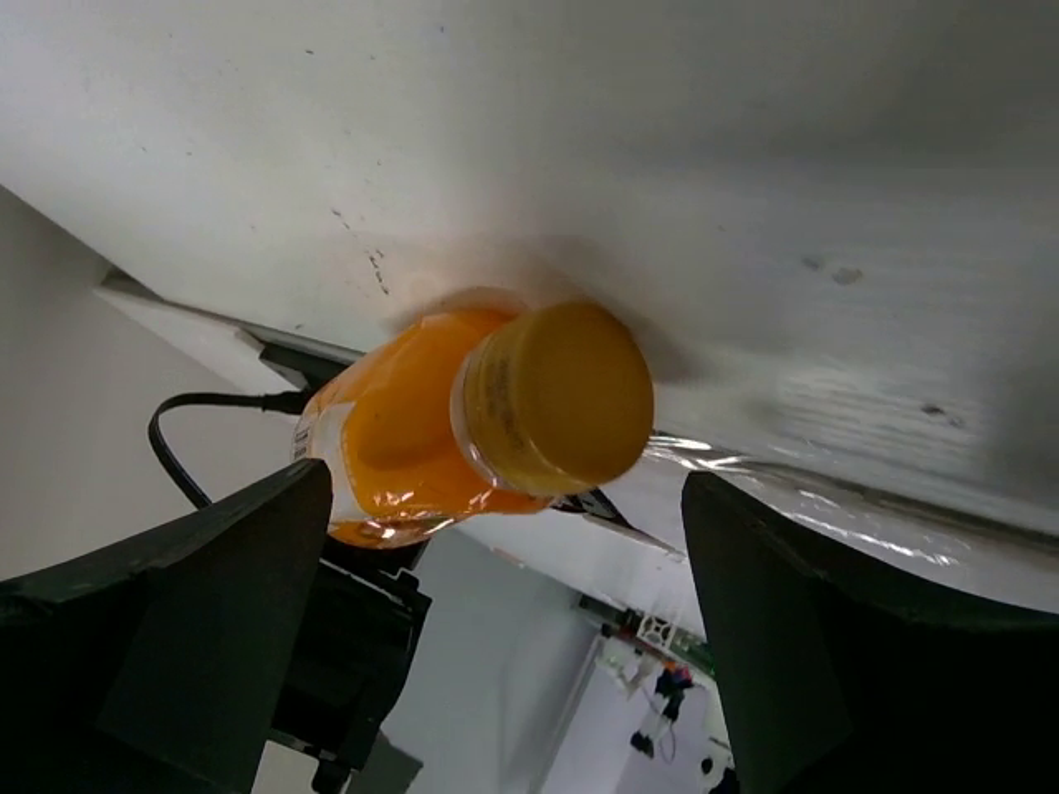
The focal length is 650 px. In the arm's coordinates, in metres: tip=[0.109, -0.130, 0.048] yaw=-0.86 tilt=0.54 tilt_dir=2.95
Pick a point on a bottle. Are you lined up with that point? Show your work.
Bottle: at (487, 412)
Spot straight below the gripper: (503, 475)
Offset right in the picture ≈ -0.006 m
Offset up in the picture ≈ 0.019 m
Picture right, in the arm's axes = (cos(yaw), sin(yaw)) = (cos(-0.86), sin(-0.86)) = (0.652, -0.758)
Picture up, in the arm's axes = (-sin(yaw), cos(yaw)) = (0.758, 0.652)
Move = offset right × picture right + offset up × picture up = -0.006 × (0.652, -0.758) + 0.019 × (0.758, 0.652) = (0.010, 0.017) m
Goal = tip + move = (0.109, -0.130) + (0.010, 0.017) = (0.119, -0.113) m
Distance to move = √(0.010² + 0.017²) = 0.01972 m
Lined up (within 0.02 m)? 0.01972 < 0.02, so yes
